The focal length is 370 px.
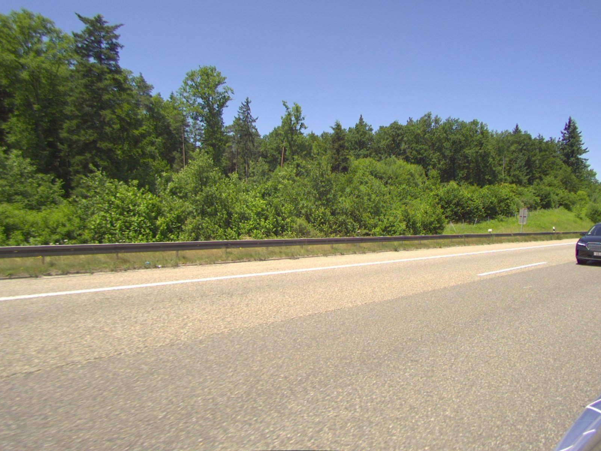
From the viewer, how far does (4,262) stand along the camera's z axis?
1010cm

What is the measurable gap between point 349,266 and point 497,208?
5255 cm

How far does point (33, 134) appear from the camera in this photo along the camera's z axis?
4698 centimetres

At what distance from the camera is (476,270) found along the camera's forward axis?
1167 centimetres

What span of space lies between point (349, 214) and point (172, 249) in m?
13.6

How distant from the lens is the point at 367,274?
1042cm

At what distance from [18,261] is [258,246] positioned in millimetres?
8347

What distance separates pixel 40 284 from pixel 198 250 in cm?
599

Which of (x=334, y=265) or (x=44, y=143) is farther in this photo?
(x=44, y=143)

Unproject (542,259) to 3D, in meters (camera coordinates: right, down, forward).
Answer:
(10.02, 1.34, 15.46)

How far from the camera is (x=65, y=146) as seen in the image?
43.3m

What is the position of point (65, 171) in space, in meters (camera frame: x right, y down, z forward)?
(-33.01, -7.29, 52.20)

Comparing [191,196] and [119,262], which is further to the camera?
[191,196]

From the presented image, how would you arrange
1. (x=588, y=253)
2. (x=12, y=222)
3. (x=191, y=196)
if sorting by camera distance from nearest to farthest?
(x=12, y=222), (x=588, y=253), (x=191, y=196)

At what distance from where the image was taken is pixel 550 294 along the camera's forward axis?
7839 mm

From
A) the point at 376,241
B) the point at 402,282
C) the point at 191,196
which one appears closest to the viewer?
the point at 402,282

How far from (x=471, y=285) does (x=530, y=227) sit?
39.8 m

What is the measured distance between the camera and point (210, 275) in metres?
9.91

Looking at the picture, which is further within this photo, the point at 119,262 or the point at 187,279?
the point at 119,262

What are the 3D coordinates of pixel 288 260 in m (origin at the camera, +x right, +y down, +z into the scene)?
(-0.46, 1.27, 14.22)

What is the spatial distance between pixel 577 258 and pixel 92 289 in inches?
705

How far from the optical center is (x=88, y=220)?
1483 centimetres

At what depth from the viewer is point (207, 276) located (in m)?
9.80
